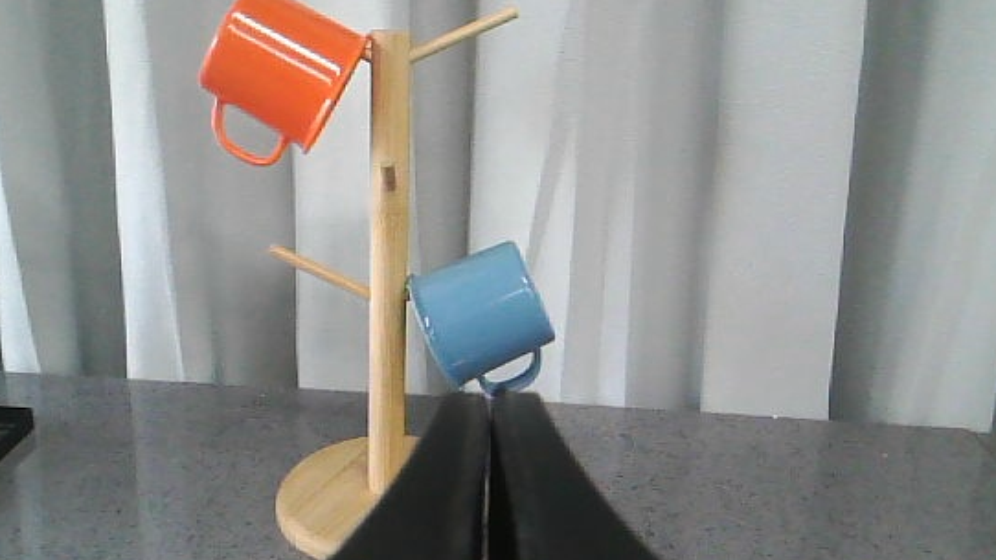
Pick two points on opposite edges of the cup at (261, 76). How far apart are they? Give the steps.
Real span ≈ 6.6 cm
Endpoints: (209, 49), (330, 111)
Apparent span = √((330 - 209)² + (111 - 49)²) = 136 px
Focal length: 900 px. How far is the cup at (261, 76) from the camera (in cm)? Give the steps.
Depth = focal length · real span / apparent span = 900 · 6.6 / 136 = 43.7 cm
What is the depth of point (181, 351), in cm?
71.6
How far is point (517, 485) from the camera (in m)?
0.091
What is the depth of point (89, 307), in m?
0.737
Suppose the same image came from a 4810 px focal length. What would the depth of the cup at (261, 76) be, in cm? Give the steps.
Depth = focal length · real span / apparent span = 4810 · 6.6 / 136 = 233.4 cm
